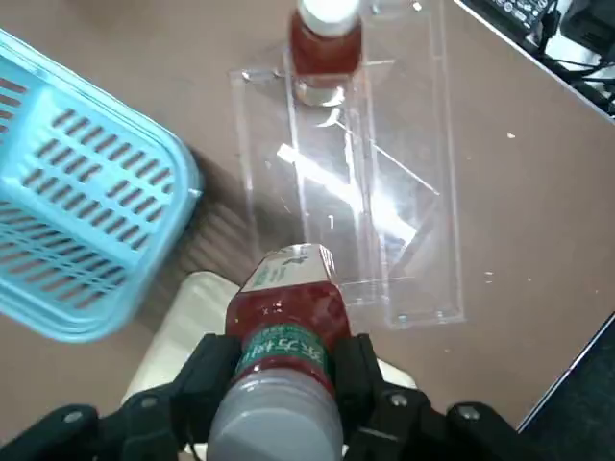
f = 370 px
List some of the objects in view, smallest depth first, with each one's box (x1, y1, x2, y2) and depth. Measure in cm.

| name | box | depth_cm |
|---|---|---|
| bottle with white cap | [290, 0, 362, 107] | 26.7 |
| blue plastic basket | [0, 31, 200, 342] | 51.8 |
| clear plastic tray | [231, 0, 463, 328] | 51.9 |
| cream colored cloth | [124, 272, 416, 400] | 53.8 |

